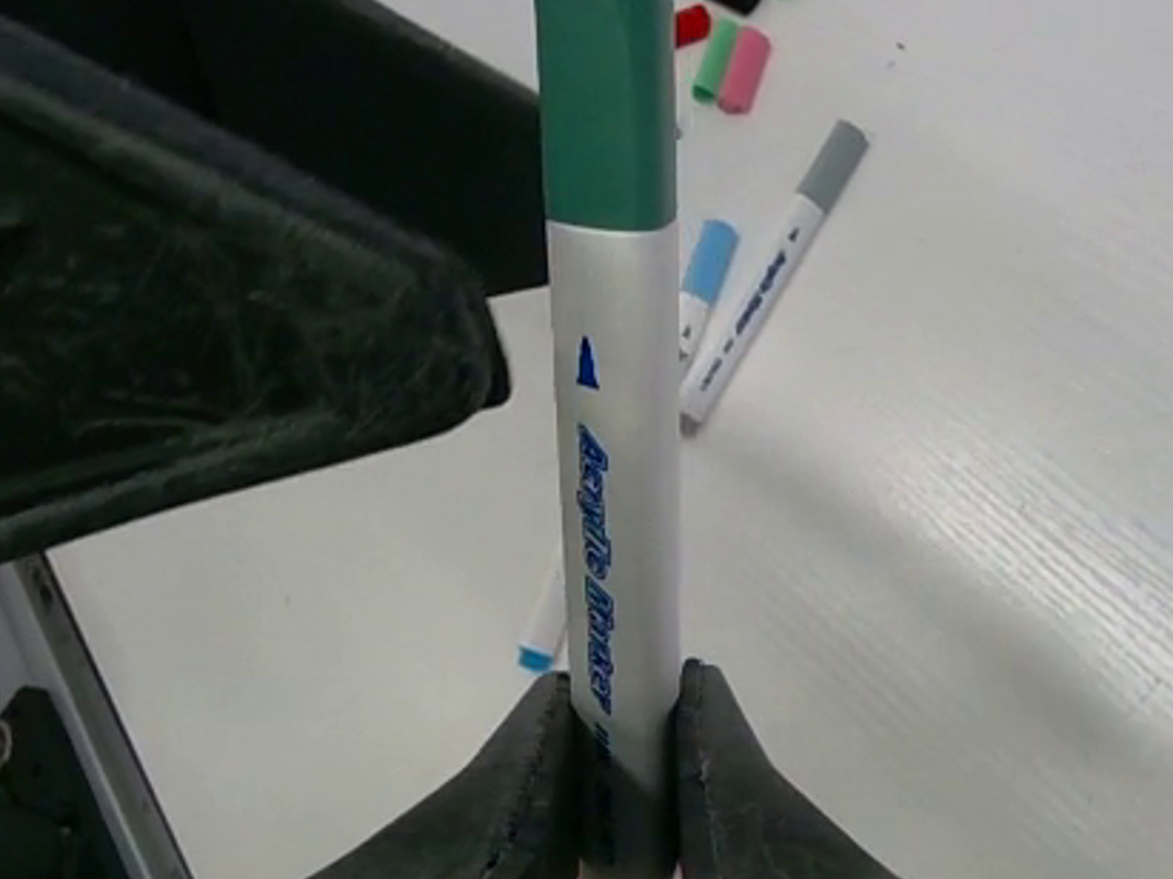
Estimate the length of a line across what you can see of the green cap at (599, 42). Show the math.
Physical size ~ 1.1 cm
Opposite edges: (538, 43), (672, 41)
Size in the image = sqrt((672 - 538)**2 + (43 - 41)**2) = 134 px
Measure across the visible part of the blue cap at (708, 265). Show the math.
Physical size ~ 2.9 cm
Opposite edges: (696, 295), (725, 224)
Size in the image = sqrt((725 - 696)**2 + (295 - 224)**2) = 77 px
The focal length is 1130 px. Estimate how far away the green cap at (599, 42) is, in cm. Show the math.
Distance from the camera = focal length * physical size / size in the image = 1130 * 1.1 / 134 = 9.3 cm
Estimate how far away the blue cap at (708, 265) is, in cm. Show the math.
Distance from the camera = focal length * physical size / size in the image = 1130 * 2.9 / 77 = 42.6 cm
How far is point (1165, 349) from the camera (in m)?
0.317
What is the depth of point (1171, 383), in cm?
31.3
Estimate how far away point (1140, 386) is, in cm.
31.7
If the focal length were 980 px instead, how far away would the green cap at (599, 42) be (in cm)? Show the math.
Distance from the camera = focal length * physical size / size in the image = 980 * 1.1 / 134 = 8.0 cm
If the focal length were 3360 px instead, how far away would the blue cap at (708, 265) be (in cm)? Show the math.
Distance from the camera = focal length * physical size / size in the image = 3360 * 2.9 / 77 = 126.5 cm
